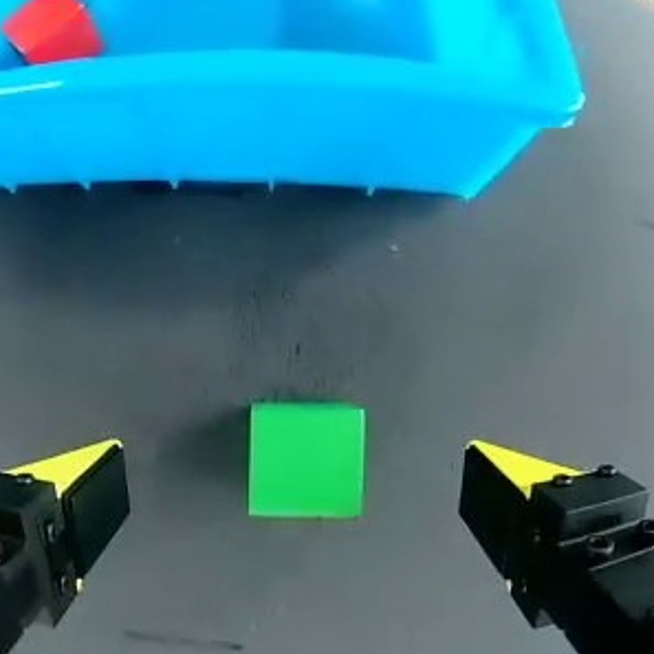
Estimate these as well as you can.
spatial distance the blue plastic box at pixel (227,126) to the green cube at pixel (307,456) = 0.090 m
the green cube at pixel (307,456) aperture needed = 0.030 m
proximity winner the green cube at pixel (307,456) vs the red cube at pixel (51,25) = the green cube
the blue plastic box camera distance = 0.119 m
